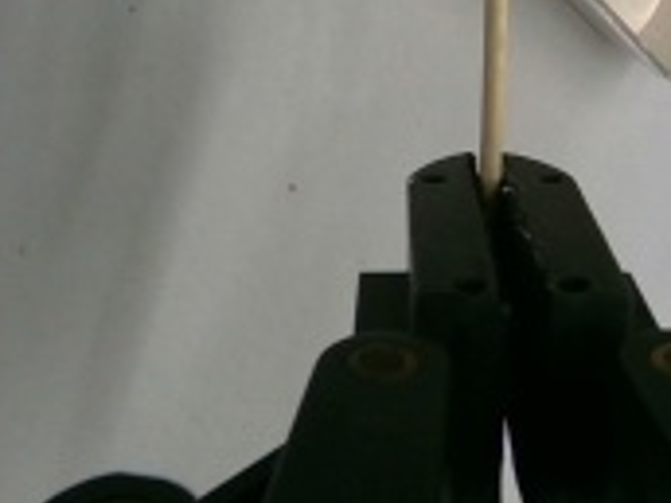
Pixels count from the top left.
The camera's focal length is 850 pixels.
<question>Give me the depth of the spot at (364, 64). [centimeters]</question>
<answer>15.1 centimeters</answer>
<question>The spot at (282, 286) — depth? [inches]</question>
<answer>6.0 inches</answer>
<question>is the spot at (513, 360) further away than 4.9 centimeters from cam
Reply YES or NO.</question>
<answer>YES</answer>
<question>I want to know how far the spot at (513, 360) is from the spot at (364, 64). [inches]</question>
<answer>3.2 inches</answer>
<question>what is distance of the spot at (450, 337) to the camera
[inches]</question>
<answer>3.1 inches</answer>
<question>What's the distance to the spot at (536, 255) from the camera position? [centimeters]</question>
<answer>8.2 centimeters</answer>
